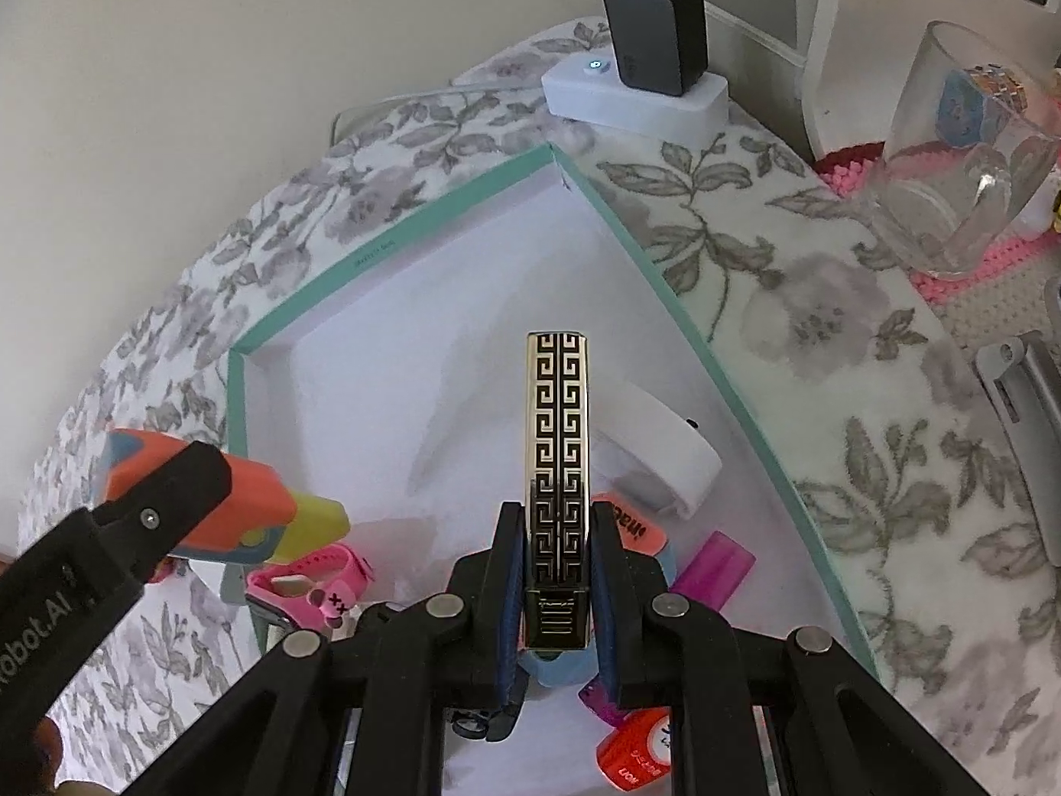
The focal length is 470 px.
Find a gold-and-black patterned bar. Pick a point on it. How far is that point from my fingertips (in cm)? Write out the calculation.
Where the fingertips would meet: pixel (554, 522), depth ≈ 12.9 cm
Gold-and-black patterned bar: pixel (556, 365), depth ≈ 11.9 cm
Forward = object depth - fingertip depth = 11.9 - 12.9 = -1.0 cm
Right of the fingertips ≈ 0.1 cm
Down from the fingertips ≈ -4.3 cm
Distance = sqrt(forward^2 + right^2 + down^2) = sqrt((-1.0)^2 + 0.1^2 + (-4.3)^2) = 4.4 cm
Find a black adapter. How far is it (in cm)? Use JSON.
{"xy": [658, 27], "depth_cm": 18.1}
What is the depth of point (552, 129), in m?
0.280
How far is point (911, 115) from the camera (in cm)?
14.5
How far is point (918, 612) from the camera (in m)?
0.127
